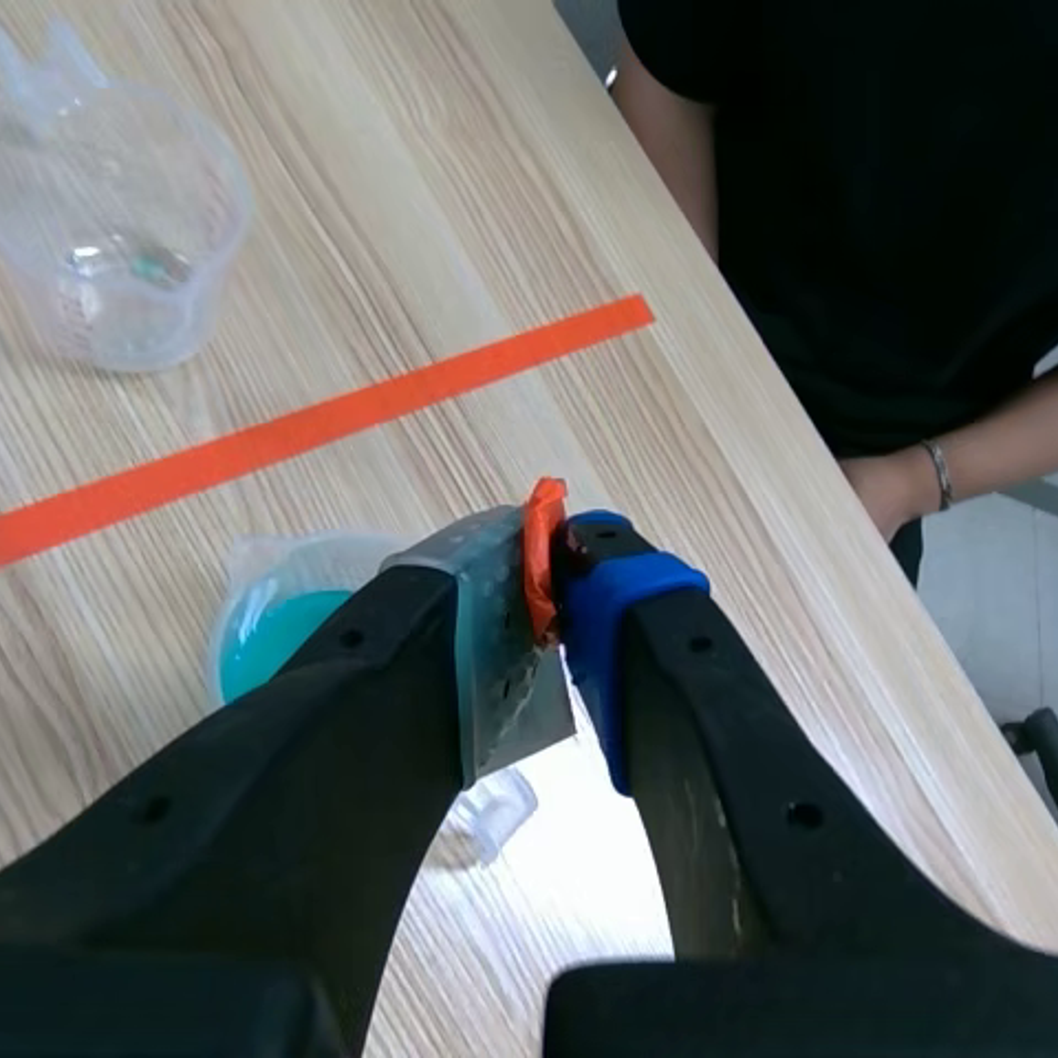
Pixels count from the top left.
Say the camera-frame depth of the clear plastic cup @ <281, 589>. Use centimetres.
about 31.4 centimeters
